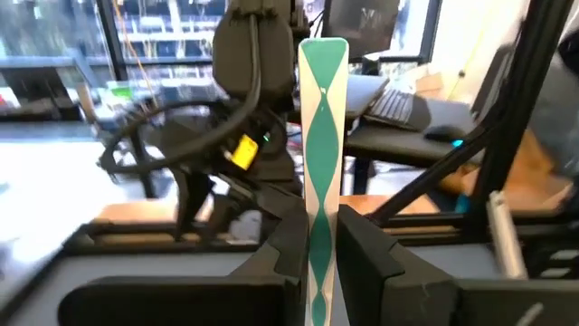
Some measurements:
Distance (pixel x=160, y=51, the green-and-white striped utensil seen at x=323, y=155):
338 cm
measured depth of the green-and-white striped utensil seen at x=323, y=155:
9 cm
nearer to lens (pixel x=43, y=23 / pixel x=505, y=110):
pixel x=505, y=110
